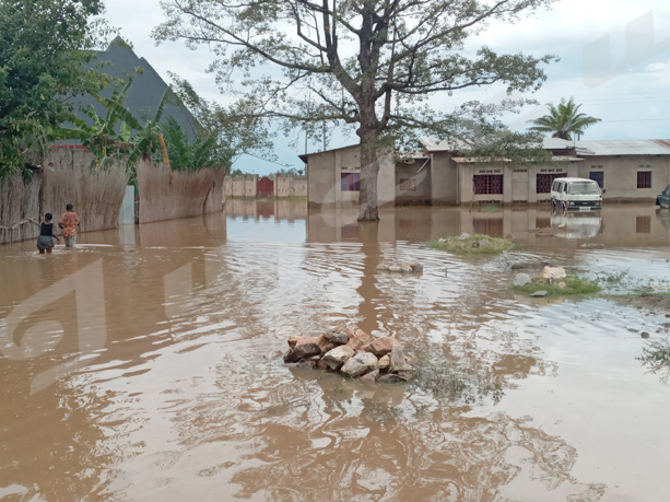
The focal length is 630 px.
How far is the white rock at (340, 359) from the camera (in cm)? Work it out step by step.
Edges: (327, 366), (348, 345)
True size ~ 24.4 cm
Apparent size = sqrt((348 - 327)**2 + (366 - 345)**2) = 30 px
Depth = focal length * true size / apparent size = 630 * 24.4 / 30 = 512.4 cm
